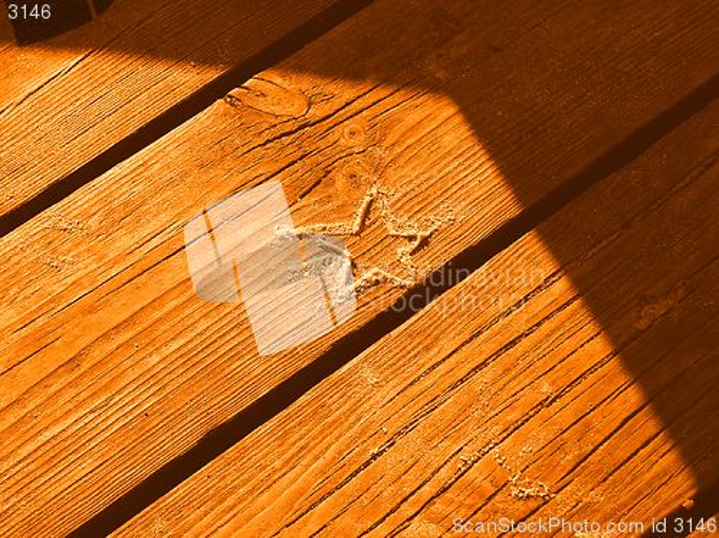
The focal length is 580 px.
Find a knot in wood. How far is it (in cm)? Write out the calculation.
Location: (269, 98)
Opposite edges: (227, 94), (308, 105)
Apparent span = √((308 - 227)² + (105 - 94)²) = 82 px
Physical span ≈ 4.0 cm
Distance = focal length × physical span / apparent span = 580 × 4.0 / 82 = 28.3 cm
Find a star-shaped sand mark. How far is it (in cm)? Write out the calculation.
Location: (391, 230)
Opposite edges: (278, 229), (420, 245)
Apparent span = √((420 - 278)² + (245 - 229)²) = 143 px
Physical span ≈ 6.9 cm
Distance = focal length × physical span / apparent span = 580 × 6.9 / 143 = 28.0 cm
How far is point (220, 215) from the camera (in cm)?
28.0
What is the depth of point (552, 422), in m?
0.28
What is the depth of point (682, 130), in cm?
28.9
